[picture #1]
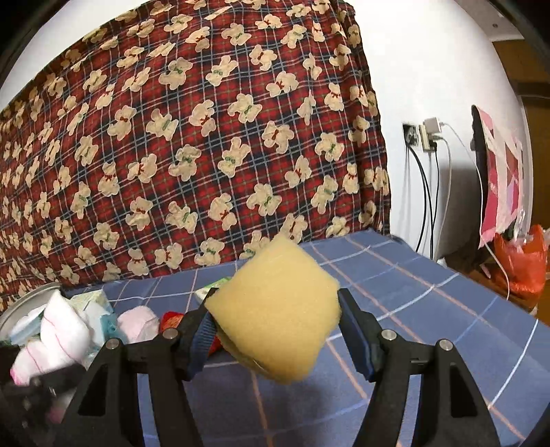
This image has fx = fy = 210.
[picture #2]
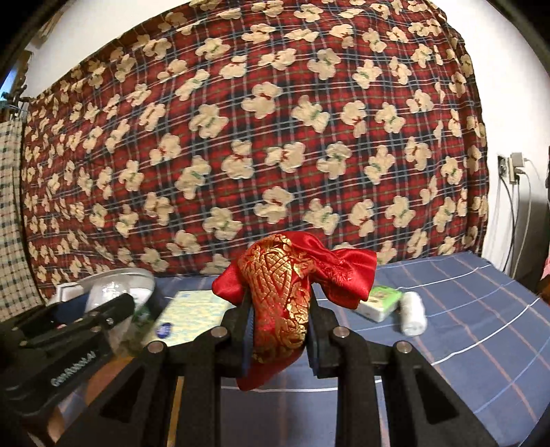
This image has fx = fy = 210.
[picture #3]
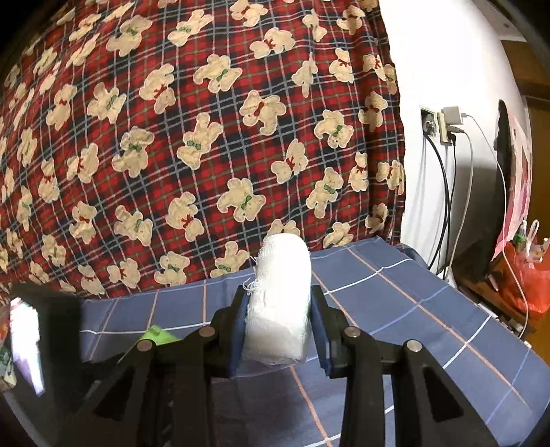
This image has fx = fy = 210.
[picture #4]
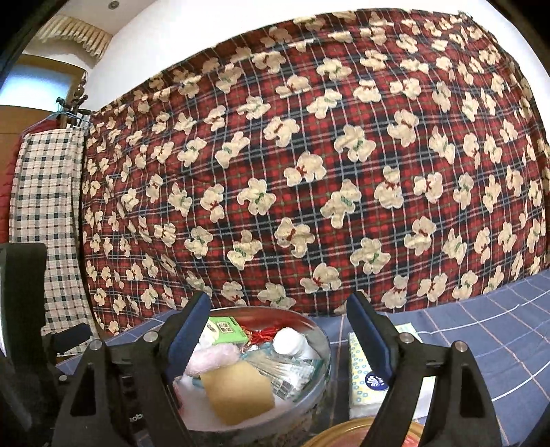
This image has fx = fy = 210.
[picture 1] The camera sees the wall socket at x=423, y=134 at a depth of 20.3 in.
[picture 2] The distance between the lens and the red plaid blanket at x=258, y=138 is 14.4 in.
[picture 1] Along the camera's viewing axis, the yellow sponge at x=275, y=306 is 3.6 in out.
